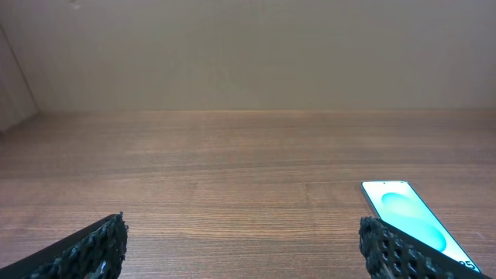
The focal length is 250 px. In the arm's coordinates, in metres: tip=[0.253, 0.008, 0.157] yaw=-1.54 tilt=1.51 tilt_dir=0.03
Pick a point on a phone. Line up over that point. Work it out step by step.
Phone: at (400, 208)
Where the gripper would land: below the image
Gap right in the image ≈ 0.196 m
Gap up in the image ≈ 0.174 m
Image right, in the arm's axes = (cos(yaw), sin(yaw)) = (cos(-1.54), sin(-1.54)) = (0.031, -1.000)
Image up, in the arm's axes = (-sin(yaw), cos(yaw)) = (1.000, 0.031)
Move = gap right × image right + gap up × image up = 0.196 × (0.031, -1.000) + 0.174 × (1.000, 0.031) = (0.180, -0.191) m
New position = tip + move = (0.253, 0.008) + (0.180, -0.191) = (0.433, -0.183) m
Length of the move = √(0.180² + (-0.191)²) = 0.262 m
Already lined up (within 0.02 m)? 0.262 ≥ 0.02, so no
